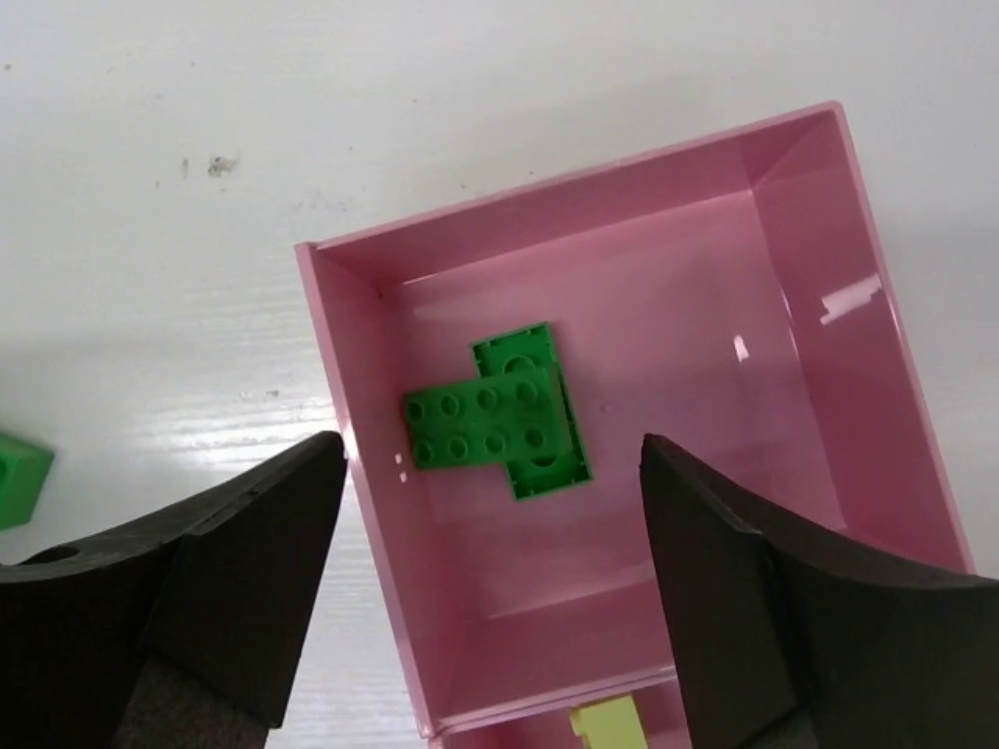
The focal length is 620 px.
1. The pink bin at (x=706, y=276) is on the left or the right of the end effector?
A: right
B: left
A
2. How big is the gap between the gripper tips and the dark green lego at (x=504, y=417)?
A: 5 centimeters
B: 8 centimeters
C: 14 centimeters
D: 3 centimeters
B
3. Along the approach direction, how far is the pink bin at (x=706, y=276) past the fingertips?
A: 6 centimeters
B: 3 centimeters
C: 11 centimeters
C
